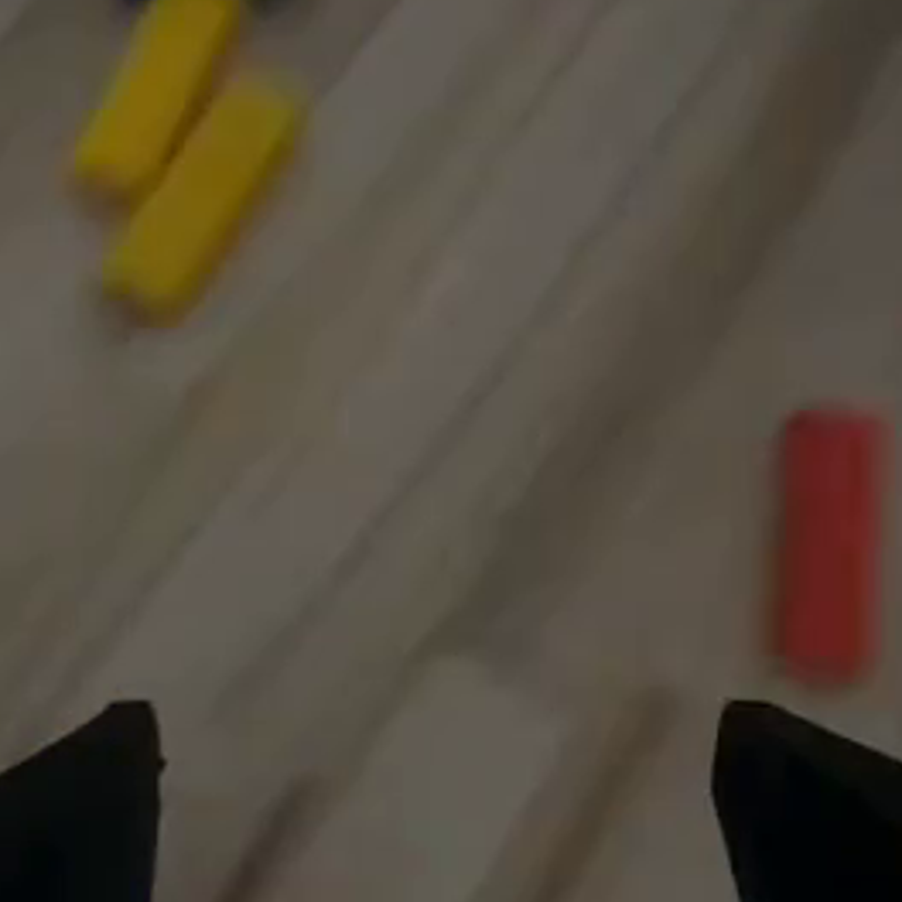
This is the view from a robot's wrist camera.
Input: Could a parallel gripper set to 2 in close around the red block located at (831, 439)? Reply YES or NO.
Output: YES
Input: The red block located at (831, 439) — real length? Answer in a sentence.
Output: I make the red block located at (831, 439) about 3.1 in.
